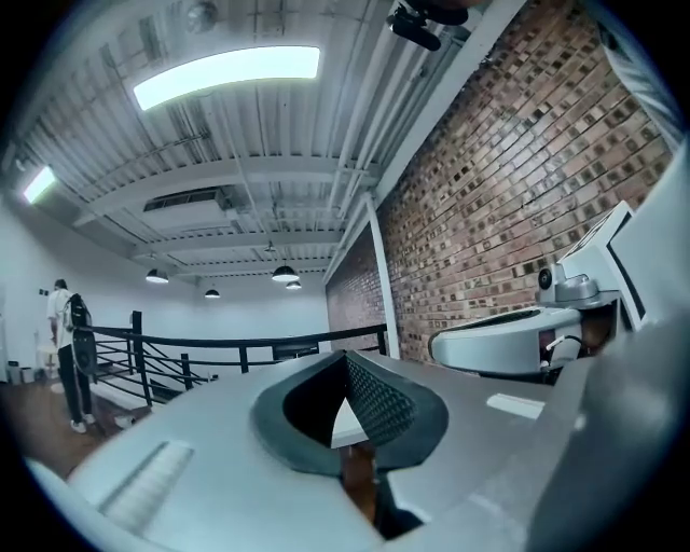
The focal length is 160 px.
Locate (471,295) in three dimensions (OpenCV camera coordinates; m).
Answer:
(0.778, 0.138, 0.854)

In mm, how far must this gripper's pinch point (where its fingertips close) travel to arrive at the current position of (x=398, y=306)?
1695

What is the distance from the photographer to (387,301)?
1.591m

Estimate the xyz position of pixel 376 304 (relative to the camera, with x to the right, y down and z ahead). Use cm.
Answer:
(43.3, 42.9, 220.0)

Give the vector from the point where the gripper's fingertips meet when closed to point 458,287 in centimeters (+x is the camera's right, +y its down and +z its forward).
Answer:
(73.9, 3.8, 83.8)

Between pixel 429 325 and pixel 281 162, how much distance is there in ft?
7.487

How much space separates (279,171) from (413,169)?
139.6 centimetres

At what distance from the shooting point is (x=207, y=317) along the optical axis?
15.073ft

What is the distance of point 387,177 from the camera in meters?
1.686

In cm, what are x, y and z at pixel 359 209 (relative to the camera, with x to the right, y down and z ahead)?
(19.6, -88.7, 216.6)

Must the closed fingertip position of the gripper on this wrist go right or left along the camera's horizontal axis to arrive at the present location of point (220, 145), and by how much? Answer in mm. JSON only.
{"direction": "left", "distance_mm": 1408}

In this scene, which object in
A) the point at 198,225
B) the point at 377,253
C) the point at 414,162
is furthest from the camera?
the point at 198,225

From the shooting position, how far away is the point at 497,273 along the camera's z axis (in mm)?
685

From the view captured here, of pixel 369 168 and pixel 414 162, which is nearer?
pixel 414 162

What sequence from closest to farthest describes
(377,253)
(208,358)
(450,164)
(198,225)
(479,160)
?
(479,160)
(450,164)
(377,253)
(198,225)
(208,358)

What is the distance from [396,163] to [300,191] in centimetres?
149.3

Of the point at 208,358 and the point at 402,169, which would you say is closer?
the point at 402,169

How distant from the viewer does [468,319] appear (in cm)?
87.1

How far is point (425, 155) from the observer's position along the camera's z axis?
3.540 feet

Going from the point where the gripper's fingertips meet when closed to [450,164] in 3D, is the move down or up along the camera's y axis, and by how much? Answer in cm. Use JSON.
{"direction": "up", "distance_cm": 80.1}

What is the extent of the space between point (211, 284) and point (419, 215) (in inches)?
262.94

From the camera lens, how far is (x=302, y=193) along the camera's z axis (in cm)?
237.4

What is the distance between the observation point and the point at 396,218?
1.619 metres

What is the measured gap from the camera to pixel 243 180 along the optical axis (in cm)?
147.8

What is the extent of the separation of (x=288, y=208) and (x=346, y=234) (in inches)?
43.76

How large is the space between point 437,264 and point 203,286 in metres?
6.922

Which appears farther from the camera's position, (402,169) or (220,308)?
(220,308)
